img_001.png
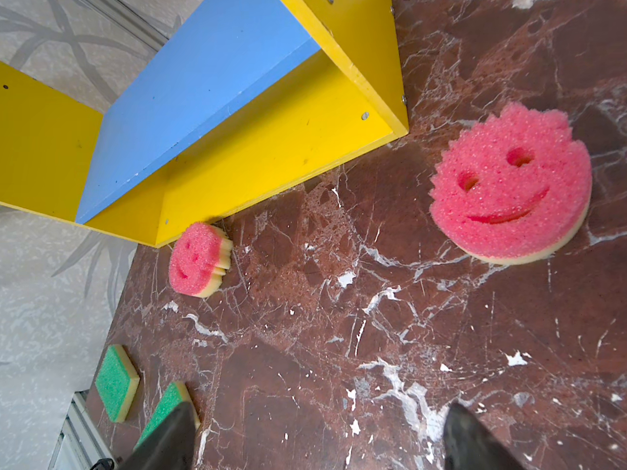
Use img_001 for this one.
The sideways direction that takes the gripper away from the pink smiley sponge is left.
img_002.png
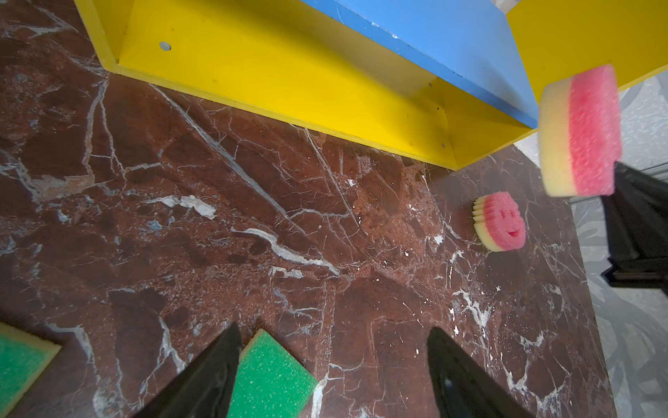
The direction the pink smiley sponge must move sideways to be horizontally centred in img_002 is left.
